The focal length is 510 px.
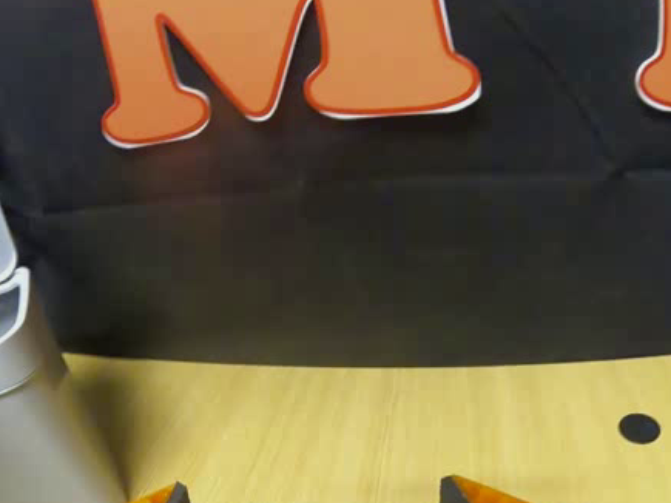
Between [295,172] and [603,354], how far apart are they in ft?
1.703

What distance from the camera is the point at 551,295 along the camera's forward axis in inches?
23.21

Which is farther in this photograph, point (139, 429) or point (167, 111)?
point (139, 429)

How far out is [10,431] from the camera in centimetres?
36.4

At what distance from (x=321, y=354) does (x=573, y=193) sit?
419 millimetres

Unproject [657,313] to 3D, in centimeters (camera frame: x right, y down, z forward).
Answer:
(45.1, 8.9, 58.4)

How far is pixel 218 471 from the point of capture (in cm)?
56.8

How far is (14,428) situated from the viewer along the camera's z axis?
1.201 feet

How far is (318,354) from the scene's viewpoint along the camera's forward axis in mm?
702

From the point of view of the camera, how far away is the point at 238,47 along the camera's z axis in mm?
446

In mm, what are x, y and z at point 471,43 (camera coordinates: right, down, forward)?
(132, -224, 426)

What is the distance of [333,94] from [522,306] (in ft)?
1.223

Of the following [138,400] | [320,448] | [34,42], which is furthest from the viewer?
[138,400]

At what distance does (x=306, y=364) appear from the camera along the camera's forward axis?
28.45 inches

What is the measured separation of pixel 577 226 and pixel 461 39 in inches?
10.52

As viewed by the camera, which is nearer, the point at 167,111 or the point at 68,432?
the point at 68,432

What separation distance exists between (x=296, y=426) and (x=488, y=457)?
26.0 centimetres

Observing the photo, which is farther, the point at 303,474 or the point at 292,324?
the point at 292,324

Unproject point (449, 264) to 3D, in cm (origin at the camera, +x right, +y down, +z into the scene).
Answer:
(13.5, 1.6, 57.9)

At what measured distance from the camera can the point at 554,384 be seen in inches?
25.42

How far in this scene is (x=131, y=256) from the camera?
0.632 metres

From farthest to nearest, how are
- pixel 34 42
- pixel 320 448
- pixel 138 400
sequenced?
pixel 138 400 > pixel 320 448 > pixel 34 42

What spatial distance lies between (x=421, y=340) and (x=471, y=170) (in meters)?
0.282
